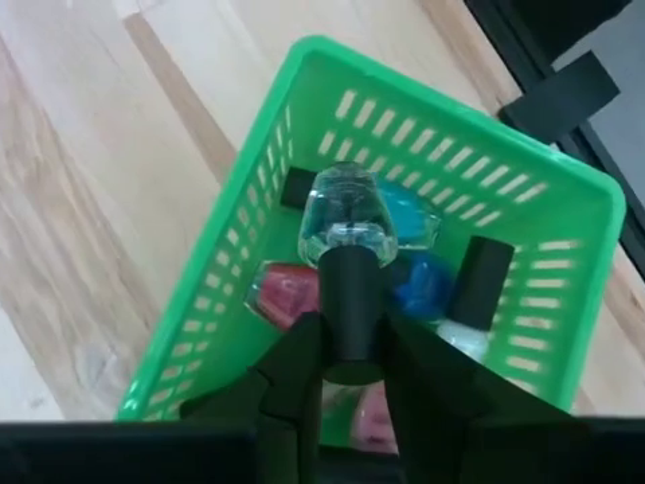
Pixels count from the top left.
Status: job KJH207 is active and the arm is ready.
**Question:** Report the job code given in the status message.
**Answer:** KJH207

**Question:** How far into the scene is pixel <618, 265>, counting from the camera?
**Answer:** 7.9in

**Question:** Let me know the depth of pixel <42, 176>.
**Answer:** 6.5in

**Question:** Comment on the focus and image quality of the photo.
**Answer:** Slightly blurry and low resolution

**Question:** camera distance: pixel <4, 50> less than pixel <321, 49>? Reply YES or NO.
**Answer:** NO

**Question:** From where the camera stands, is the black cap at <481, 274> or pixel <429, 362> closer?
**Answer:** Pixel <429, 362>

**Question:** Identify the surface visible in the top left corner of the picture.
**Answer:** It is a light wood-grain surface.

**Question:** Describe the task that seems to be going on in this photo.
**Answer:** A gripper is picking up or putting down a nail polish bottle at a green basket.

